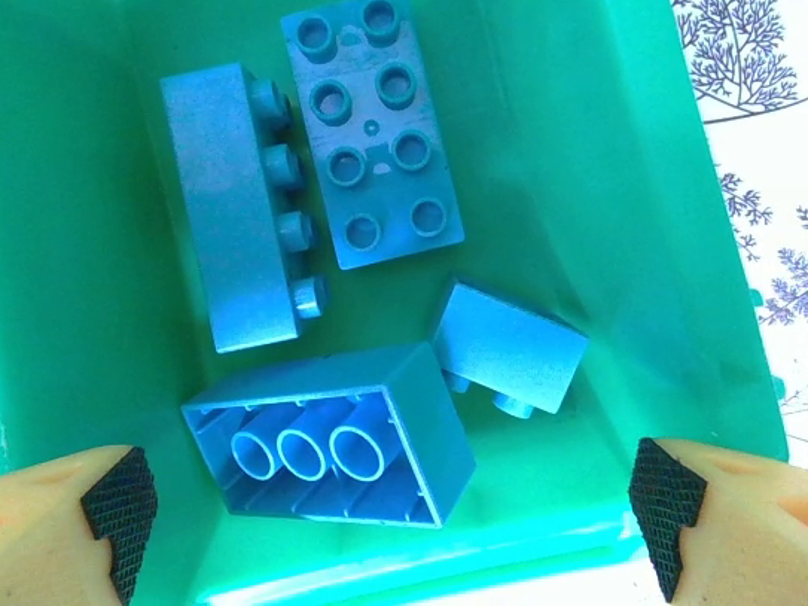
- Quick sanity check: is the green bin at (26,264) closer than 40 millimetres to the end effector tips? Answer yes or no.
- no
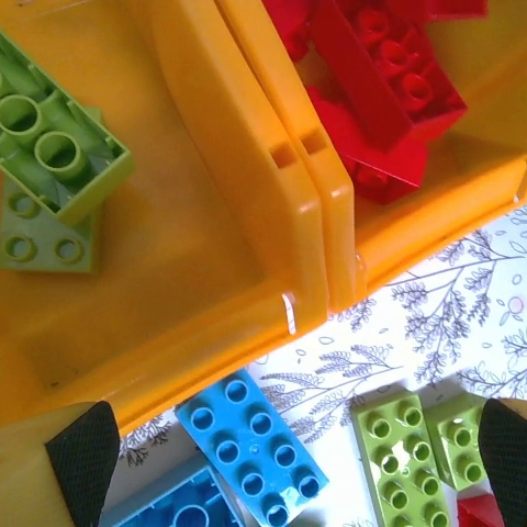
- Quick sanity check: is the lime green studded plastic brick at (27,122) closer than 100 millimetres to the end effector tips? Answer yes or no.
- no
